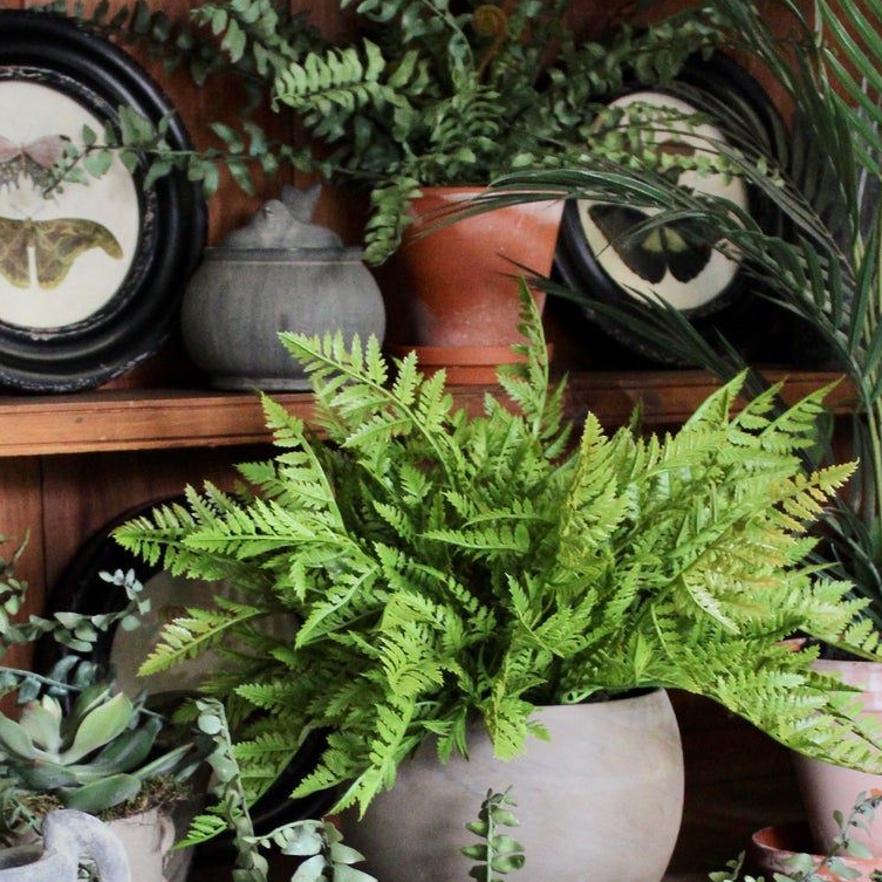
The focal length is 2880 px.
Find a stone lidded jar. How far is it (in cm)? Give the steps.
Location: (277, 296)
Edge pixels: (195, 360), (343, 244)
Span in the image = sqrt((343 - 195)^2 + (360 - 244)^2) = 188 px
Actual span ≈ 14.4 cm
Distance = focal length * actual span / span in the image = 2880 * 14.4 / 188 = 220.6 cm
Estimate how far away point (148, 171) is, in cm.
226.8
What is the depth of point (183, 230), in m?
2.300
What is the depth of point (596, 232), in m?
2.419
